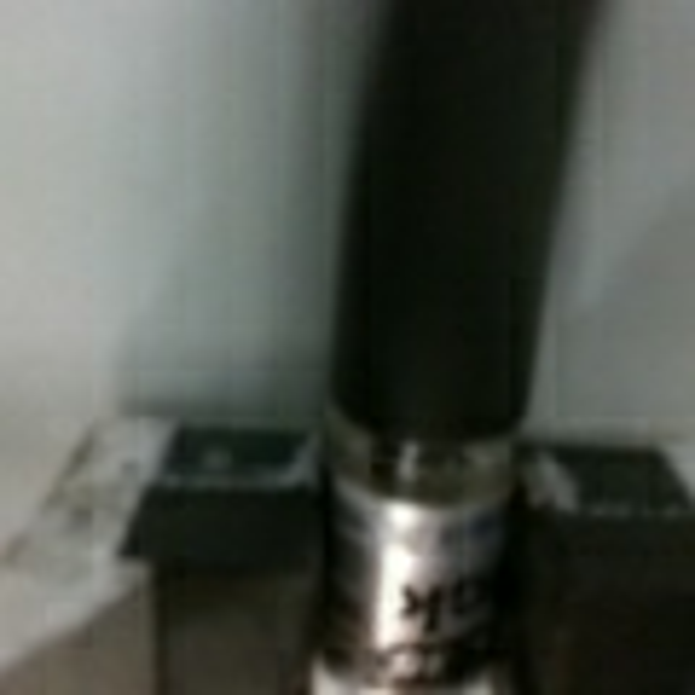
<question>Depth reading at the surface at (49, 309)? Answer in a sentence.</question>
<answer>The depth at the surface at (49, 309) is 6.4 cm.</answer>
<question>Length of the straight line joining the surface at (55, 304) and the surface at (37, 124)? Answer in a sentence.</question>
<answer>Going straight from the surface at (55, 304) to the surface at (37, 124) covers 1.3 cm.</answer>
<question>Can you tell how far the surface at (43, 240) is from the camera? Answer in a sentence.</question>
<answer>In this image, the depth of the surface at (43, 240) is roughly 6.2 cm.</answer>
<question>The surface at (176, 147) is how far from the camera? Answer in a sentence.</question>
<answer>The surface at (176, 147) sits 6.0 cm from the camera.</answer>
<question>Report the depth value at the surface at (55, 304). Answer in a sentence.</question>
<answer>The range from the camera to the surface at (55, 304) is 6.4 cm.</answer>
<question>I want to know how far the surface at (118, 350) is from the camera. Answer in a sentence.</question>
<answer>The estimated depth of the surface at (118, 350) from the camera is 6.6 cm.</answer>
